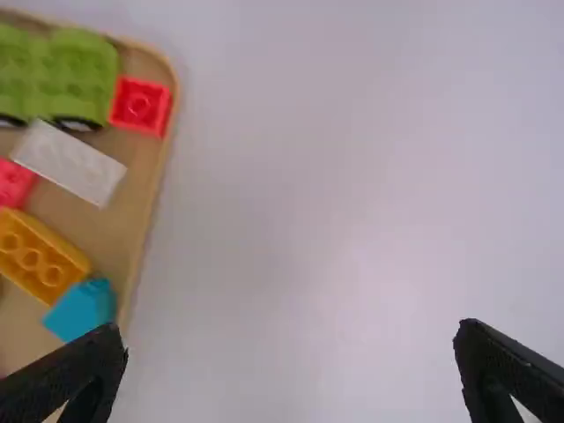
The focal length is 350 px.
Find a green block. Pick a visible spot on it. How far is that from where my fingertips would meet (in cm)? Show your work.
Where the fingertips would meet: pixel (291, 339), depth ~ 9.5 cm
Green block: pixel (77, 75), depth ~ 21.8 cm
Forward = object depth - fingertip depth = 21.8 - 9.5 = 12.3 cm
Right of the fingertips ~ -13.6 cm
Down from the fingertips ~ -12.4 cm
Straight-line distance = sqrt(forward**2 + right**2 + down**2) = sqrt(12.3**2 + (-13.6)**2 + (-12.4)**2) = 22.1 cm
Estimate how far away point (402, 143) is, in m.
0.268
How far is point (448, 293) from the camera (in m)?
0.268
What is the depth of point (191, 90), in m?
0.252
